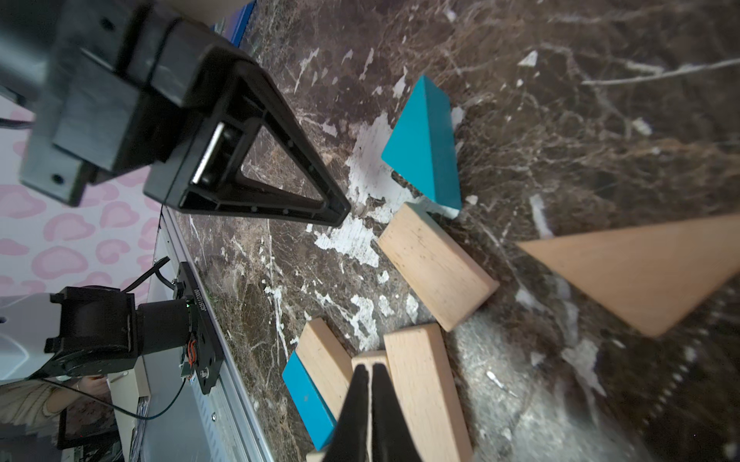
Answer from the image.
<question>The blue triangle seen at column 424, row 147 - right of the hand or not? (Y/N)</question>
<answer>Y</answer>
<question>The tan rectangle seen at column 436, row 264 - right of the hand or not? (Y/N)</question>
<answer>Y</answer>
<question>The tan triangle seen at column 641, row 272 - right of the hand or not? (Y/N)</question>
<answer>Y</answer>
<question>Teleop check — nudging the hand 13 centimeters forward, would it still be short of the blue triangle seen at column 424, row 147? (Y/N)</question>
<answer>N</answer>
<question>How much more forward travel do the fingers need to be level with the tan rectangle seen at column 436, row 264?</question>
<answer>The fingertips would draw even with the tan rectangle seen at column 436, row 264 after a forward move of 4.5 centimeters.</answer>
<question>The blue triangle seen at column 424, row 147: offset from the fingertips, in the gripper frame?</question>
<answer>The hand-frame displacement from the fingertips to the blue triangle seen at column 424, row 147 is 2.5 centimeters right, 6.7 centimeters up and 5.8 centimeters forward.</answer>
